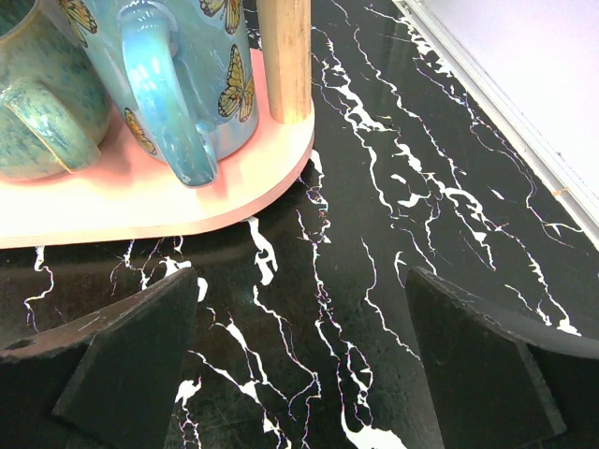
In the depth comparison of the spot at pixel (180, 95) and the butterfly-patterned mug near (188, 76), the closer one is the spot at pixel (180, 95).
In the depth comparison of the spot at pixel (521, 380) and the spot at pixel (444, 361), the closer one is the spot at pixel (521, 380).
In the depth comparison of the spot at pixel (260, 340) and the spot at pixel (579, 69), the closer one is the spot at pixel (260, 340).
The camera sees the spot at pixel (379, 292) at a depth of 22 centimeters.
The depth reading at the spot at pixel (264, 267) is 23 centimeters.
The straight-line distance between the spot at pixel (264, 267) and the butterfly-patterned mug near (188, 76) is 12 centimeters.
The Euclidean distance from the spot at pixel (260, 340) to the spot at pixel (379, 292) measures 8 centimeters.
